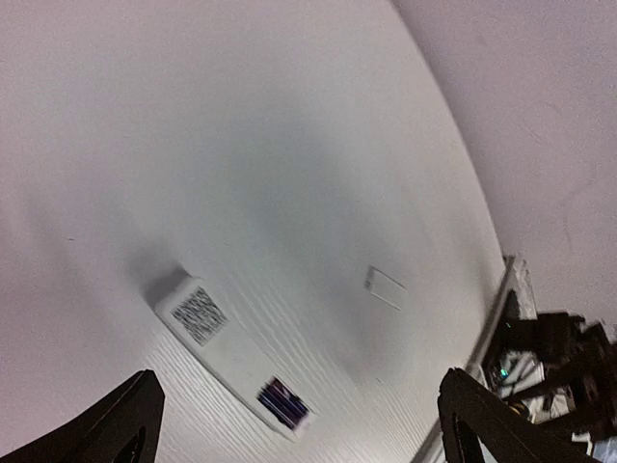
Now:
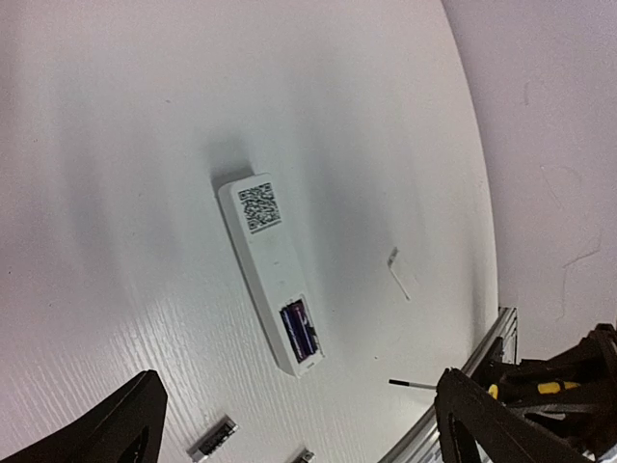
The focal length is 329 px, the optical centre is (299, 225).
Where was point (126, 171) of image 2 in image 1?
[64, 328]
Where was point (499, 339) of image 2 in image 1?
[512, 292]
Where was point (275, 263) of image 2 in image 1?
[236, 361]
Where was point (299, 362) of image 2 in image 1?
[293, 429]
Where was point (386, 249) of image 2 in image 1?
[360, 275]
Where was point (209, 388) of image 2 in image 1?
out of view
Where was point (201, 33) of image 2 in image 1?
[80, 141]
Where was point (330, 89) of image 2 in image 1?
[247, 130]
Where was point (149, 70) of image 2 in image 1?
[43, 215]
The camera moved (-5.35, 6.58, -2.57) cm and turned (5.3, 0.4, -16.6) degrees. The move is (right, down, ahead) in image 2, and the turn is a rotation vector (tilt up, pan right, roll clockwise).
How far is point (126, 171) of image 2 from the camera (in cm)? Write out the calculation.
Same point in image 1: (64, 328)
Lens distortion: too large to triangulate
Depth ≈ 17.8 cm
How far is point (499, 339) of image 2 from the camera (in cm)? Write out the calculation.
Same point in image 1: (512, 292)
Lens distortion: too large to triangulate
Depth ≈ 54.8 cm
